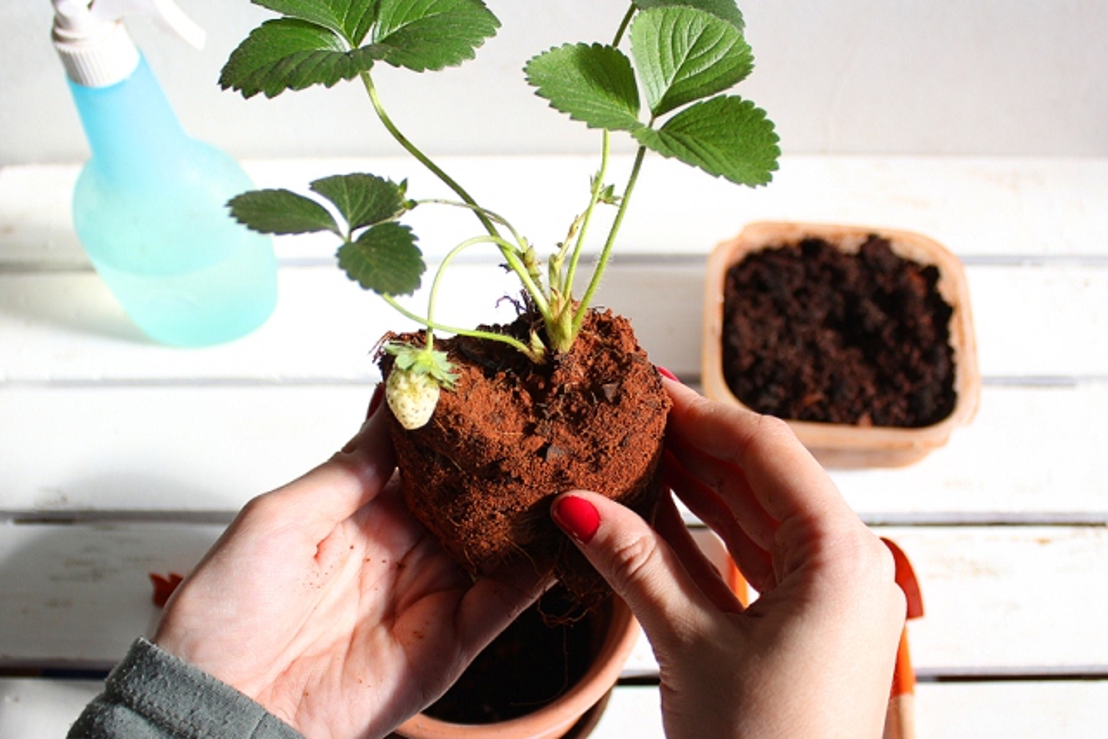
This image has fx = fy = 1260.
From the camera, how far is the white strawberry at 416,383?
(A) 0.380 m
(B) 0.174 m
A
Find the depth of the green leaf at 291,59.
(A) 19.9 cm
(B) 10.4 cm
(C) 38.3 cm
C
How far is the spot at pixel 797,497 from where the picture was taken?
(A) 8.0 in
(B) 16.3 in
B
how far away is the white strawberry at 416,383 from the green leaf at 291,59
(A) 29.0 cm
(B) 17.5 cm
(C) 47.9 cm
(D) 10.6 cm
D
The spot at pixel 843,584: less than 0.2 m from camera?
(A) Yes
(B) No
B
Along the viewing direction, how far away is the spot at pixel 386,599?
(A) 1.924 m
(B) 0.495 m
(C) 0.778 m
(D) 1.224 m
B
